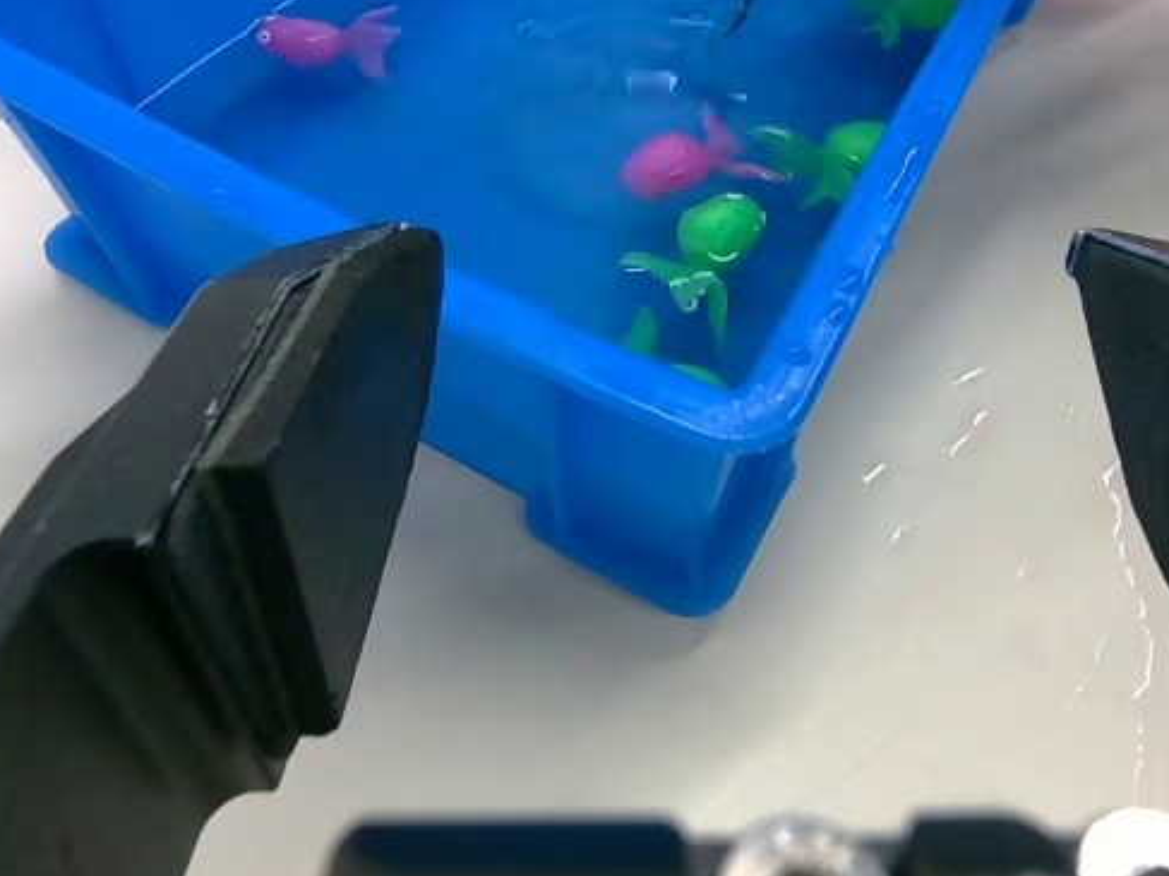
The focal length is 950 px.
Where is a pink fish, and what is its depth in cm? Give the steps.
Location: (301, 42)
Endpoints: (260, 43), (387, 43)
Size in pixels = 387 − 260 = 127 px
Actual size ≈ 3.3 cm
Distance = focal length × actual size / size in pixels = 950 × 3.3 / 127 = 24.7 cm
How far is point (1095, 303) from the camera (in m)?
0.095
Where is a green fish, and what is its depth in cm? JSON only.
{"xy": [908, 18], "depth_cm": 30.2}
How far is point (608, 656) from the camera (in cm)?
19.5
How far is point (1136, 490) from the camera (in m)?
0.088
